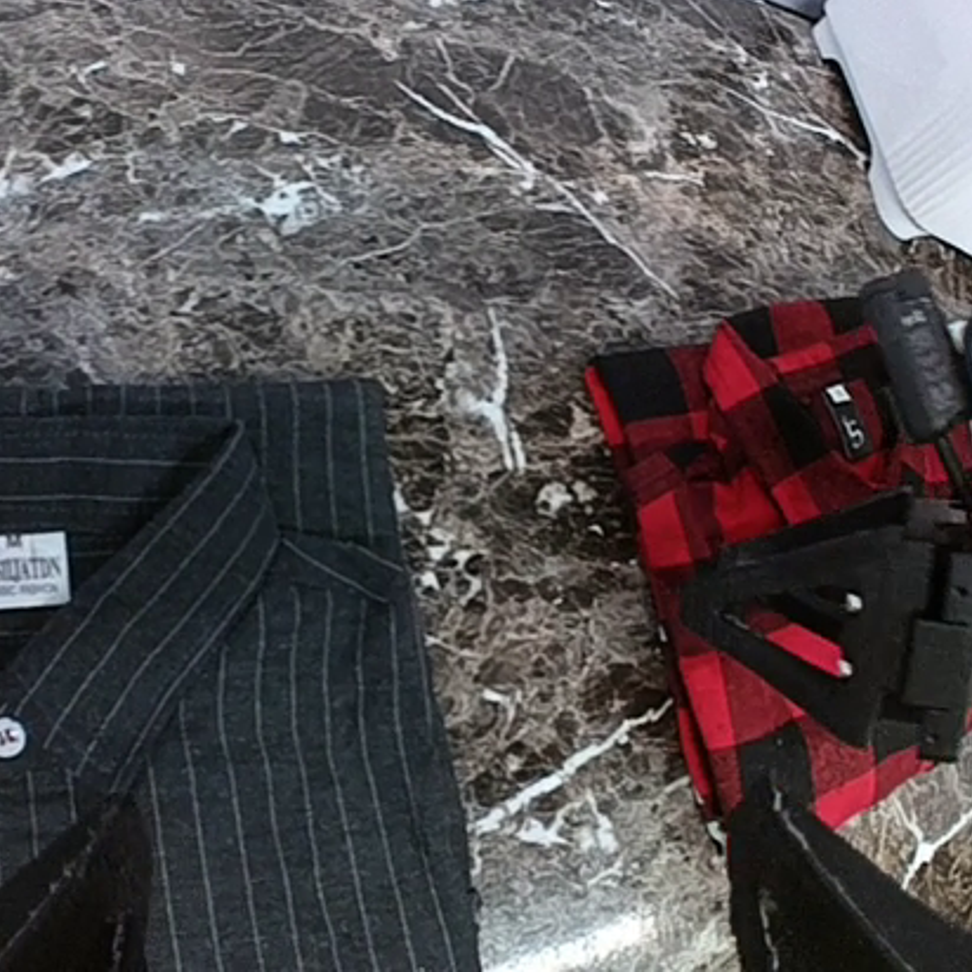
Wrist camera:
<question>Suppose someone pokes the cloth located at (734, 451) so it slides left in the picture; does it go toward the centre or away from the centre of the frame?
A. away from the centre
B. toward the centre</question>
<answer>B.</answer>
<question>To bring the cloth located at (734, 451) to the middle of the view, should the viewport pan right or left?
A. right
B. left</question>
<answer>A.</answer>
